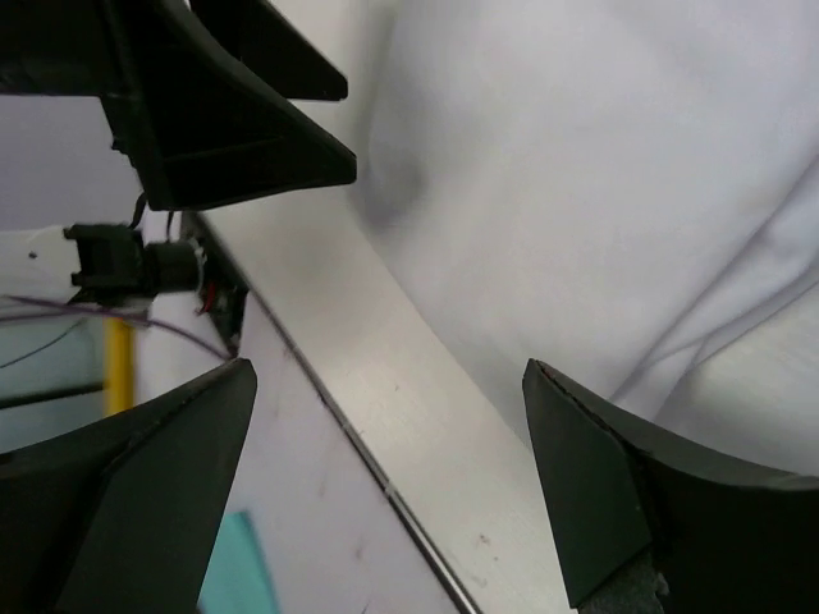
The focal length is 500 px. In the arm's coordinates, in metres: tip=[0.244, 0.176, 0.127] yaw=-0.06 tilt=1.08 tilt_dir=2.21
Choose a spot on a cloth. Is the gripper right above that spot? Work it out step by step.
Cloth: pixel (590, 186)
Where the gripper would land: (595, 329)
Error right in the picture ≈ -0.006 m
Error up in the picture ≈ 0.063 m
Picture right, in the arm's axes = (cos(yaw), sin(yaw)) = (cos(-0.06), sin(-0.06)) = (0.998, -0.060)
Picture up, in the arm's axes = (-sin(yaw), cos(yaw)) = (0.060, 0.998)
Move = error right × picture right + error up × picture up = -0.006 × (0.998, -0.060) + 0.063 × (0.060, 0.998) = (-0.002, 0.063) m
Goal = tip + move = (0.244, 0.176) + (-0.002, 0.063) = (0.242, 0.239) m
Length of the move = √((-0.002)² + 0.063²) = 0.063 m
Lined up (within 0.02 m)? 0.063 ≥ 0.02, so no
